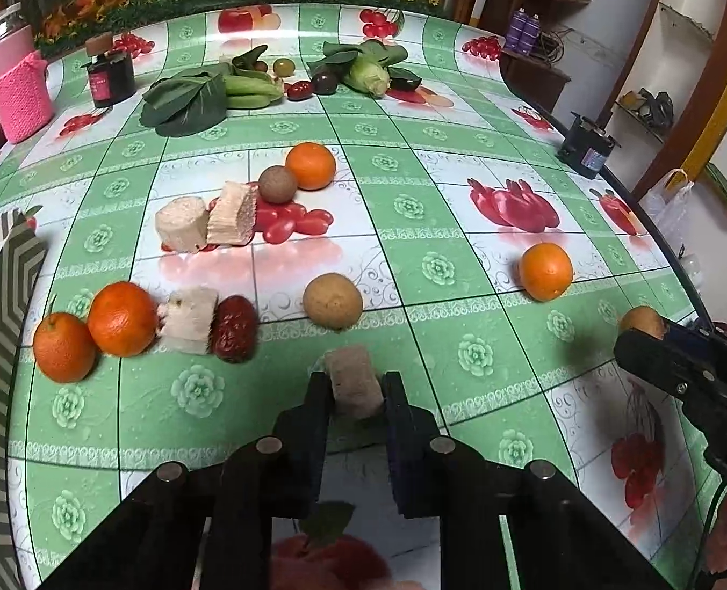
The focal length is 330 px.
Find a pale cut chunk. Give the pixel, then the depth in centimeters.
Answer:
[355,383], 10.6 centimeters

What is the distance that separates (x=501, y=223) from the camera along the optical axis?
0.703 feet

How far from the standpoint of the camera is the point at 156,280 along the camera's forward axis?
14.1 cm

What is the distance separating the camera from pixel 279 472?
0.073 meters

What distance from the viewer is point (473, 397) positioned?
13.7 centimetres

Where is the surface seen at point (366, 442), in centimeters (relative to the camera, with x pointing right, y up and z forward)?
(0.1, -5.7, 11.9)

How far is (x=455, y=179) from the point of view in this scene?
9.19 inches

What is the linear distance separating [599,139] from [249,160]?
36.0 cm

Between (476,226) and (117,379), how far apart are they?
0.718 feet

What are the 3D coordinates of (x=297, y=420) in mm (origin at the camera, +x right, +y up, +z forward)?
(-19, -37, 91)

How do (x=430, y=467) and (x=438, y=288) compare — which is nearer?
(x=430, y=467)

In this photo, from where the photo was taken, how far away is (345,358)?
0.113 m

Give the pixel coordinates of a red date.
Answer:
(233, 329)

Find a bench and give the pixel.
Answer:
[424,212]

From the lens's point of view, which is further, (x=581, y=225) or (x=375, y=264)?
(x=581, y=225)

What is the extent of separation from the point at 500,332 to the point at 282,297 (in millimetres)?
110

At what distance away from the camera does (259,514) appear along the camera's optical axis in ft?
0.180

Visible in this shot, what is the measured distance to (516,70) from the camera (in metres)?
1.040

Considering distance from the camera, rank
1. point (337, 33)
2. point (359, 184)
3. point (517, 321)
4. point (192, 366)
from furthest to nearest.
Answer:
point (337, 33)
point (359, 184)
point (517, 321)
point (192, 366)

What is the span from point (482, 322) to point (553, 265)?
0.052 meters

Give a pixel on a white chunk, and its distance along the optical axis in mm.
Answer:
[188,320], 110 mm
